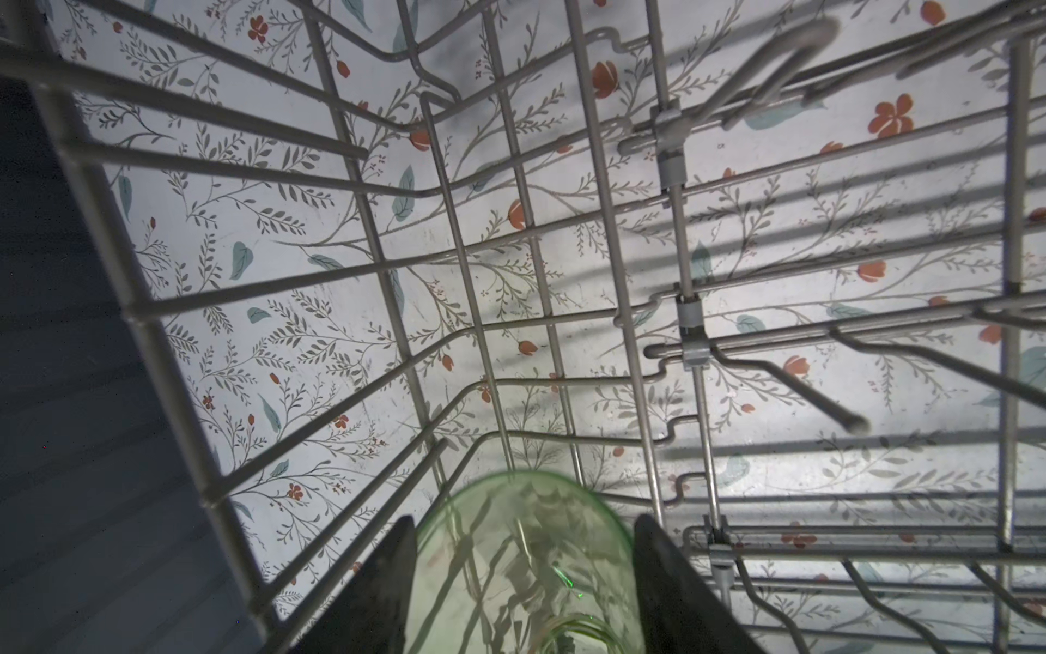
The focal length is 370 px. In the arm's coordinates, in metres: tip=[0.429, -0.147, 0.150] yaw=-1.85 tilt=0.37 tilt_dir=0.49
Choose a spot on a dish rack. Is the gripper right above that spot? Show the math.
Dish rack: pixel (699, 350)
Where the gripper would land: (581, 370)
Offset right in the image ~ 0.055 m
Offset up in the image ~ 0.026 m
Image right, in the arm's axes = (cos(yaw), sin(yaw)) = (cos(-1.85), sin(-1.85)) = (-0.276, -0.961)
Image up, in the arm's axes = (-sin(yaw), cos(yaw)) = (0.961, -0.276)
Move = offset right * image right + offset up * image up = 0.055 * (-0.276, -0.961) + 0.026 * (0.961, -0.276) = (0.010, -0.060) m
Target = tip + move = (0.429, -0.147) + (0.010, -0.060) = (0.439, -0.207) m
Length of the move = sqrt(0.010**2 + (-0.060)**2) = 0.061 m
Lined up (within 0.02 m)? 0.061 >= 0.02, so no
